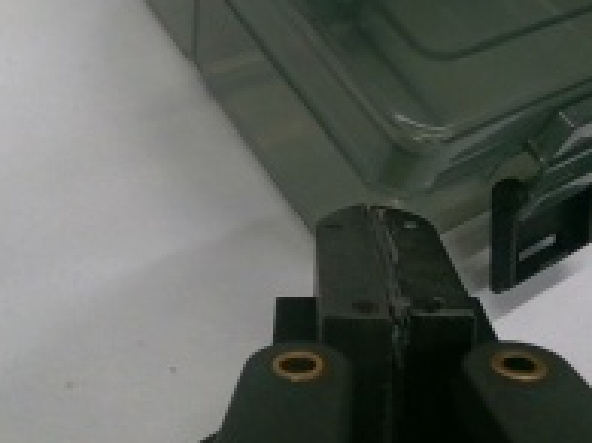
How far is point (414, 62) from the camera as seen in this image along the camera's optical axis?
0.158 m

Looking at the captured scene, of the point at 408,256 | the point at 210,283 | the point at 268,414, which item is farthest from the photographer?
the point at 210,283

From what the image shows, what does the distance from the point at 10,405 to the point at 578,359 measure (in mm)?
109

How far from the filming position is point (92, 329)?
0.119 meters

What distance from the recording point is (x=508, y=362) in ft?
0.228

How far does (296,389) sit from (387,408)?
0.016m

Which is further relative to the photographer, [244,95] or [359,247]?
[244,95]

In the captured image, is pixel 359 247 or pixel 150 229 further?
pixel 150 229

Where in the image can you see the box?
(447, 28)

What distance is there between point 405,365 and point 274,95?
7.1cm

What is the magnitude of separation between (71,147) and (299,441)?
0.103 metres

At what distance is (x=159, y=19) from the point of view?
16.5 centimetres

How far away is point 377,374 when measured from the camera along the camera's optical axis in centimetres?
7.4

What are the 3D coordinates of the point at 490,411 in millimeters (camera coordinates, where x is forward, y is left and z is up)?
(61, -18, -18)

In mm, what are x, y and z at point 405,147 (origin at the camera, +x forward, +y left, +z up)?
(98, -16, 11)

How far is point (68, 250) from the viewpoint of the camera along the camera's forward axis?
0.418 feet

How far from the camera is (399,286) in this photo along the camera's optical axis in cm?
7.8

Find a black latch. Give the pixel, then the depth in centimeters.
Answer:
[541,229], 13.0 centimeters

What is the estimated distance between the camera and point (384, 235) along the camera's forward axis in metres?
0.091
